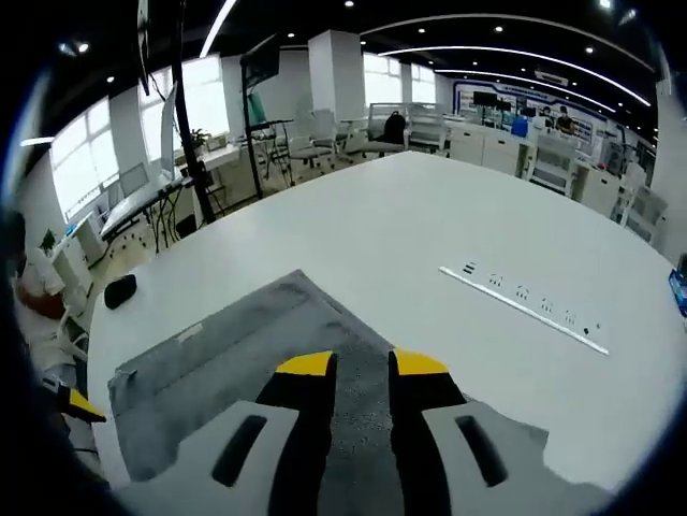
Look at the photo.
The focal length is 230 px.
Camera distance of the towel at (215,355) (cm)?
Around 19.3 centimeters.
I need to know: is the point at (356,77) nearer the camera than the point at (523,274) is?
No.
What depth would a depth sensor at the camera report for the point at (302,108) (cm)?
Around 394.3 centimeters.
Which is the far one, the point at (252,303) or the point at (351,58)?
The point at (351,58).
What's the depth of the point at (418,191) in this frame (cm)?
Around 50.2 centimeters.
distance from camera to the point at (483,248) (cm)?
Around 31.4 centimeters.
